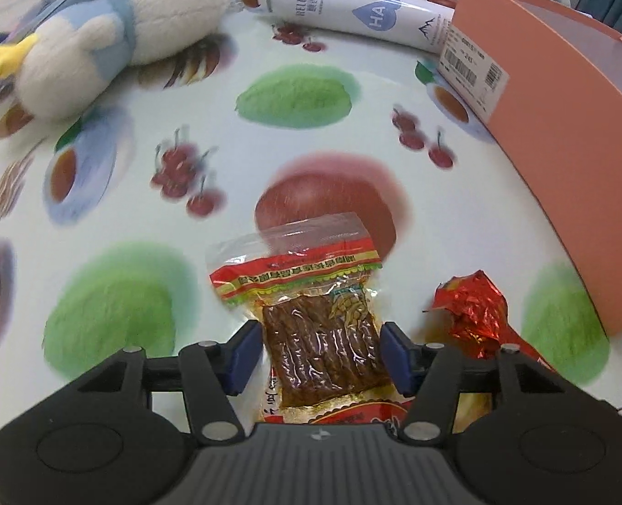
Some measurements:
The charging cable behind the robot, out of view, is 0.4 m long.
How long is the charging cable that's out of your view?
The charging cable is 0.4 m long.
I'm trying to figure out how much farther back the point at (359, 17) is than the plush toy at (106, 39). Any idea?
3.8 inches, approximately.
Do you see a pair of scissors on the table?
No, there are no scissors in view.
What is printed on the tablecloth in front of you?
It has a print of red cherries, green and reddish fruit shapes, and cups on a white background.
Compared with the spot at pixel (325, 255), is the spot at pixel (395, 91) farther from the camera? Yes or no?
Yes
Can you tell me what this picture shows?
My gripper's two blue-padded fingers are around a clear snack packet with brown contents, on a printed tablecloth with a shiny red wrapper, a plush toy, a white cylindrical container and an orange-pink box nearby.
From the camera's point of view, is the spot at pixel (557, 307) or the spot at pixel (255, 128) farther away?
It's the spot at pixel (255, 128).
